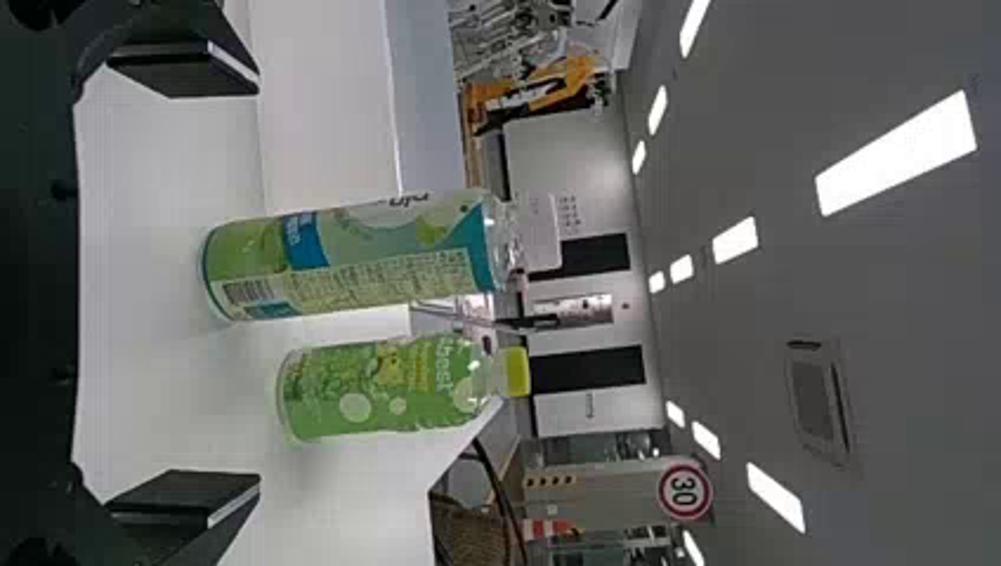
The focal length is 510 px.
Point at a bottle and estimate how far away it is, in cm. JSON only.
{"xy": [407, 383], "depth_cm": 28.9}
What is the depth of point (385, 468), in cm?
46.4
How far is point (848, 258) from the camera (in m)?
2.455
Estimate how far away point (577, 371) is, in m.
6.433
